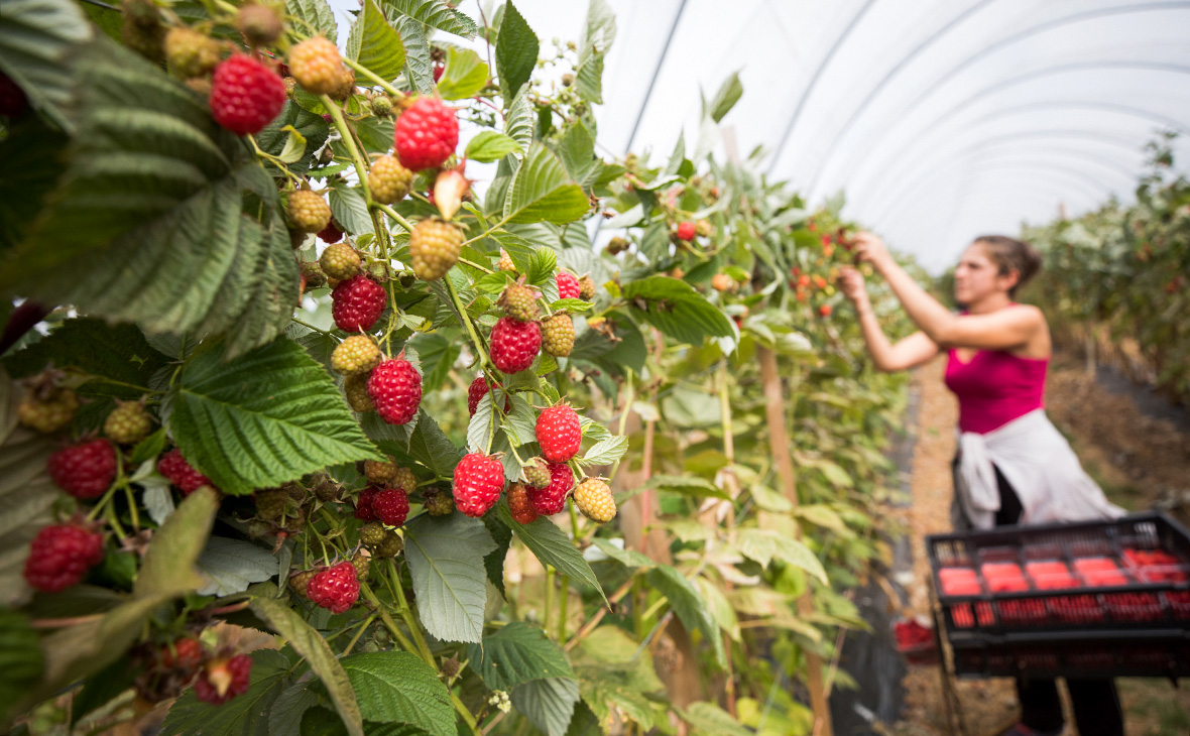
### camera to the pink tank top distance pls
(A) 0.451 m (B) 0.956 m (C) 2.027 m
(C)

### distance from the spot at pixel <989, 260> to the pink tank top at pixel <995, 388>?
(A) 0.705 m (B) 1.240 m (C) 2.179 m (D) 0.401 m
(D)

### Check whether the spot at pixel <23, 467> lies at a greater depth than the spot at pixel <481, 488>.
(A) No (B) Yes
(A)

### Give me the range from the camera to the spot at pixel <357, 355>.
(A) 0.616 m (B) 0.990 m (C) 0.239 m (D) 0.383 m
(D)

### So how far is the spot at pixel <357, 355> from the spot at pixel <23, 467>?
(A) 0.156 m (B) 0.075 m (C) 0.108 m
(A)

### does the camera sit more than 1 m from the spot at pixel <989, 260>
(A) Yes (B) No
(A)

